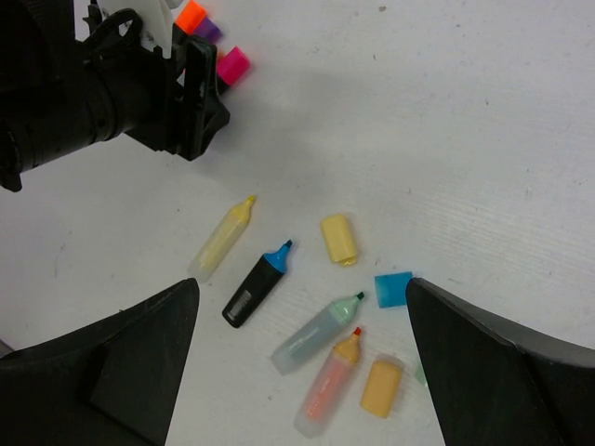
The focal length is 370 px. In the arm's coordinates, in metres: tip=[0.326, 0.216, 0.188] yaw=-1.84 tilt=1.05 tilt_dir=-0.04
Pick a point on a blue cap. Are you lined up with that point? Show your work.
Blue cap: at (391, 285)
Where the gripper would land if it went straight down: (378, 273)
Offset right in the image ≈ 0.012 m
Offset up in the image ≈ -0.009 m
Image right, in the arm's axes = (cos(yaw), sin(yaw)) = (cos(-1.84), sin(-1.84)) = (-0.266, -0.964)
Image up, in the arm's axes = (-sin(yaw), cos(yaw)) = (0.964, -0.266)
Move = offset right · image right + offset up · image up = 0.012 · (-0.266, -0.964) + (-0.009) · (0.964, -0.266) = (-0.012, -0.009) m
Target = tip + move = (0.326, 0.216) + (-0.012, -0.009) = (0.314, 0.207) m
Length of the move = √((-0.012)² + (-0.009)²) = 0.015 m
Lined up (within 0.02 m)? 0.015 < 0.02, so yes
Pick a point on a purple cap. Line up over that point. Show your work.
Purple cap: at (211, 28)
Where the gripper would land if it went straight down: (378, 273)
Offset right in the image ≈ -0.168 m
Offset up in the image ≈ 0.261 m
Image right, in the arm's axes = (cos(yaw), sin(yaw)) = (cos(-1.84), sin(-1.84)) = (-0.266, -0.964)
Image up, in the arm's axes = (-sin(yaw), cos(yaw)) = (0.964, -0.266)
Move = offset right · image right + offset up · image up = -0.168 · (-0.266, -0.964) + 0.261 · (0.964, -0.266) = (0.296, 0.093) m
Target = tip + move = (0.326, 0.216) + (0.296, 0.093) = (0.622, 0.309) m
Length of the move = √(0.296² + 0.093²) = 0.310 m
Lined up to begin with (within 0.02 m)? 0.310 ≥ 0.02, so no
